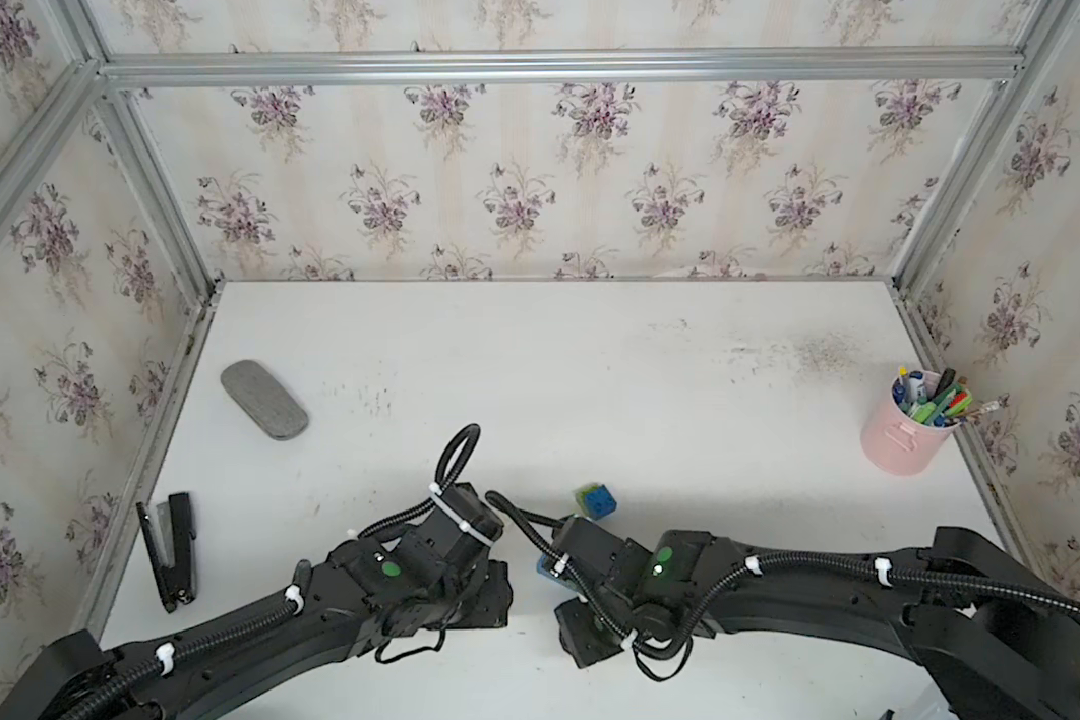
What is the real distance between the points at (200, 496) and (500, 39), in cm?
71.2
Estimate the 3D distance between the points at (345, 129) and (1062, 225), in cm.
95.5
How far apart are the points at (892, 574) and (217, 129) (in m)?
0.989
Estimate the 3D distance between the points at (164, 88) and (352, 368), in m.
0.452
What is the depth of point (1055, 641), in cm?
46.3
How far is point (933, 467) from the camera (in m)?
1.002
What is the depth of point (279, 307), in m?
1.219
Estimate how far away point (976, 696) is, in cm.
44.5
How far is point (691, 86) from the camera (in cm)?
102.2
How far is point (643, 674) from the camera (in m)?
0.713
